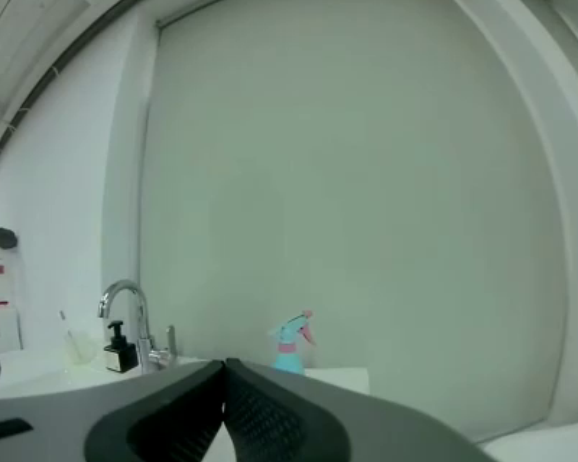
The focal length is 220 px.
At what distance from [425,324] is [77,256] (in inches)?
44.02

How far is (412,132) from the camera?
59.7 centimetres

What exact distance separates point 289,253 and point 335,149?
320mm

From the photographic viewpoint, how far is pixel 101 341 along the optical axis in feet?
1.523

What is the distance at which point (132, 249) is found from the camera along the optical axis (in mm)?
657

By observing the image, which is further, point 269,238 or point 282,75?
point 282,75

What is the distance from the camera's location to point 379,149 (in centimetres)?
60.3

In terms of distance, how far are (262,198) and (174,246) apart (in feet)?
1.099

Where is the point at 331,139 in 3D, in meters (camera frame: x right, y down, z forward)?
(0.128, -0.262, 0.628)

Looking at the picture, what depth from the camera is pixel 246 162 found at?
0.660m

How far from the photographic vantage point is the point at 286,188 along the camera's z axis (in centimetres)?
62.5

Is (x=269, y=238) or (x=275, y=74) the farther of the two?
(x=275, y=74)

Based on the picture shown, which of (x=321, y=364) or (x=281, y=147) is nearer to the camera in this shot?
(x=321, y=364)

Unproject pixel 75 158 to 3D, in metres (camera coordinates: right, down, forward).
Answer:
(-0.875, -0.349, 0.634)

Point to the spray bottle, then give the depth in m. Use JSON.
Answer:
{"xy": [291, 342], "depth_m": 0.362}

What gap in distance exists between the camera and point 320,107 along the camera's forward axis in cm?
65.1

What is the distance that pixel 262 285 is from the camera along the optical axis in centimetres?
59.0

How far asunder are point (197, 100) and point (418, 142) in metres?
0.767
